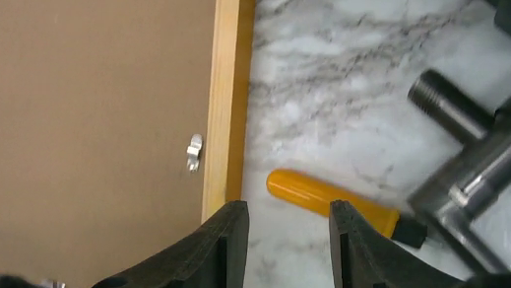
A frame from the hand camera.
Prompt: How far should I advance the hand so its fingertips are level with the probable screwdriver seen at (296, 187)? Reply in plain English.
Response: Depth-wise, along the approach, the probable screwdriver seen at (296, 187) lies in front of the fingers by 4.5 centimetres.

